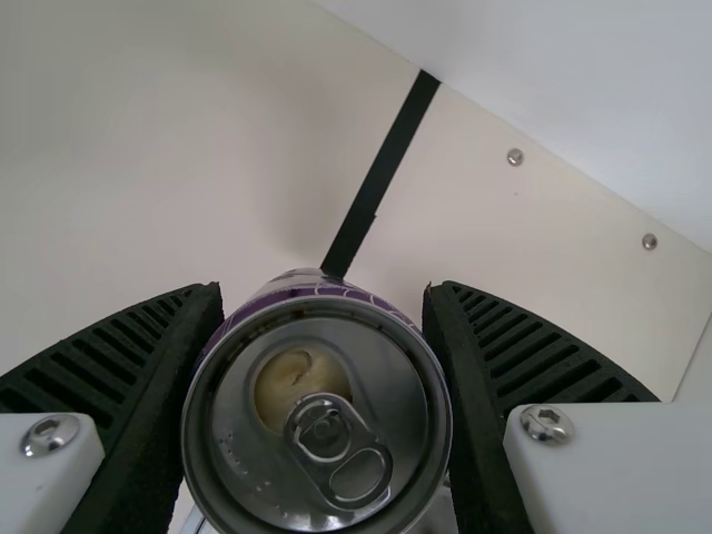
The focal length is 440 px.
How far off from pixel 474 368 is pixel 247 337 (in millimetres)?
45

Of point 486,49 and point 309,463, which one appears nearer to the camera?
point 309,463

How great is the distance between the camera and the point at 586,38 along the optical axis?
227mm

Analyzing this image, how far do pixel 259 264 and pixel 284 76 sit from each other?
0.441 feet

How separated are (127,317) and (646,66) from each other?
10.53 inches

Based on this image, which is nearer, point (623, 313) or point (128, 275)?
point (128, 275)

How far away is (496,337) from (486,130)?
0.919 feet

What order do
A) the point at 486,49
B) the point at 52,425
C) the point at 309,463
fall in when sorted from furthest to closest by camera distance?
the point at 486,49 > the point at 309,463 > the point at 52,425

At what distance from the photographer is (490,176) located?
1.109 ft

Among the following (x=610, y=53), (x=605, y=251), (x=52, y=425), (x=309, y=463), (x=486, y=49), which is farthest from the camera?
(x=605, y=251)

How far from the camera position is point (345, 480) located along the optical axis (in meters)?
0.085

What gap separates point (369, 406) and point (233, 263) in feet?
0.766

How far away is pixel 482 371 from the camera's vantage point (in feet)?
0.271

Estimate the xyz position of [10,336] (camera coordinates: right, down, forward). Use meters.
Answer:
(-0.222, 0.045, 0.277)

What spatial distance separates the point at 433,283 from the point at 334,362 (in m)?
0.249

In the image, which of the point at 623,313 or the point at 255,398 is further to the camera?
the point at 623,313

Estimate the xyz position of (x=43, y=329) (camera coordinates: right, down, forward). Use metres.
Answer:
(-0.203, 0.041, 0.281)

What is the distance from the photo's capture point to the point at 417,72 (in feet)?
1.072

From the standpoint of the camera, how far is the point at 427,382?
90 mm

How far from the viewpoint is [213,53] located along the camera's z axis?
0.983 feet

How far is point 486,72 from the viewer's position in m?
0.294

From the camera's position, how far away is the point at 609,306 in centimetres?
35.8

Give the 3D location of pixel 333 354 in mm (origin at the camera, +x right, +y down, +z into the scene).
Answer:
(-5, 18, 89)
